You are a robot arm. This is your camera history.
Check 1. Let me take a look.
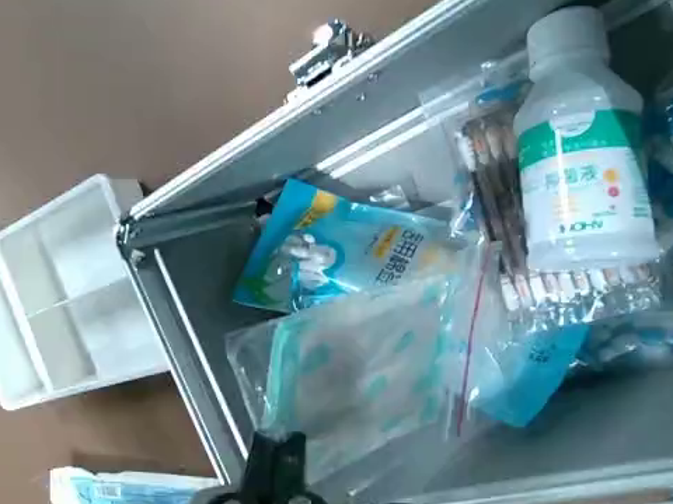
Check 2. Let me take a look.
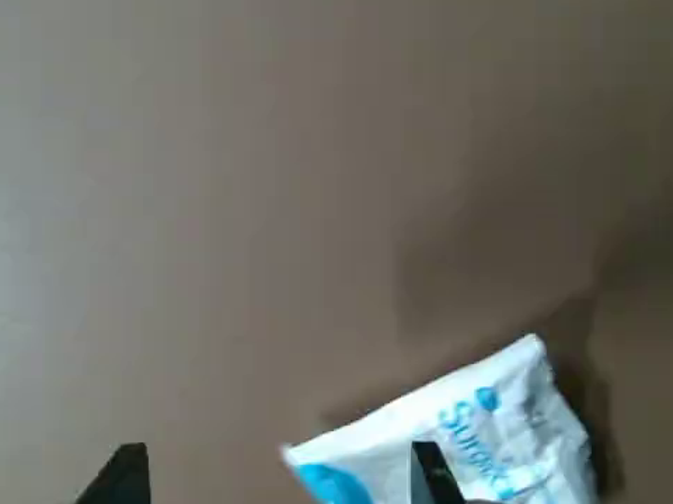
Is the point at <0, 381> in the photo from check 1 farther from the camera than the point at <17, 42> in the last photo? yes
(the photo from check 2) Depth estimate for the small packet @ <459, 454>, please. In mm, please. 205 mm
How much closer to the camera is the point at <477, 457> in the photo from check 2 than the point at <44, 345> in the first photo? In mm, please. 241 mm
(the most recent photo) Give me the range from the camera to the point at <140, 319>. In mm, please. 220 mm
